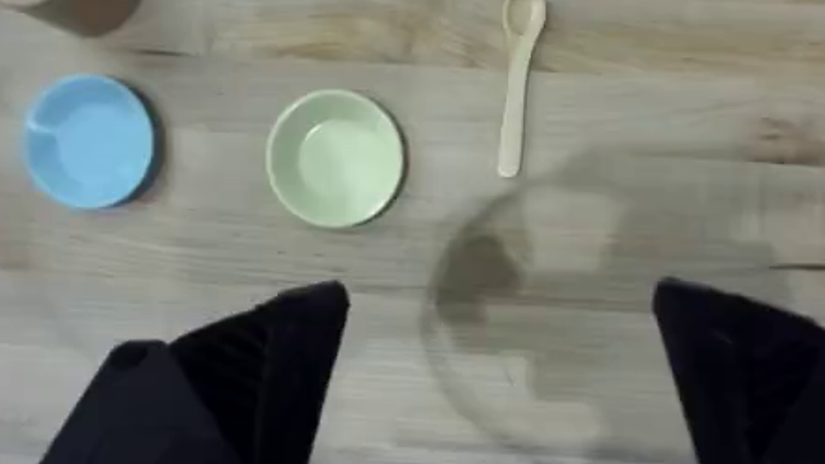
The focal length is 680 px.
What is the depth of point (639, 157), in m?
0.392
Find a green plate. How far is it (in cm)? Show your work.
Position in the image: (334, 155)
Endpoints: (265, 159), (405, 159)
Span in pixels = 405 − 265 = 140 px
Real span ≈ 8.1 cm
Depth = focal length × real span ÷ span in pixels = 680 × 8.1 ÷ 140 = 39.3 cm
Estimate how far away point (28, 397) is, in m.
0.419
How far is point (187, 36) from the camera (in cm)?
40.3
